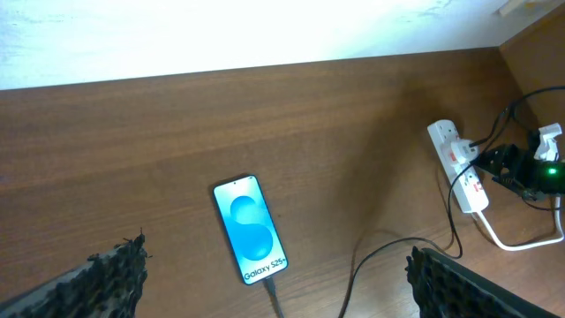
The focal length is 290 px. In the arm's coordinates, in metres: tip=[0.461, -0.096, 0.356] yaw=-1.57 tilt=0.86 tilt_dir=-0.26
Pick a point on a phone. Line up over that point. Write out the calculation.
Phone: pixel (261, 261)
Spot straight below the gripper: (208, 266)
Error right in the picture ~ 0.078 m
Error up in the picture ~ 0.010 m
Picture right, in the arm's axes = (cos(yaw), sin(yaw)) = (cos(-1.57), sin(-1.57)) = (0.001, -1.000)
Picture up, in the arm's axes = (-sin(yaw), cos(yaw)) = (1.000, 0.001)
Move = error right * picture right + error up * picture up = 0.078 * (0.001, -1.000) + 0.010 * (1.000, 0.001) = (0.010, -0.078) m
New position = tip + move = (0.461, -0.096) + (0.010, -0.078) = (0.471, -0.174) m
Length of the move = sqrt(0.010**2 + (-0.078)**2) = 0.079 m
Already lined up (within 0.02 m)? 0.079 >= 0.02, so no
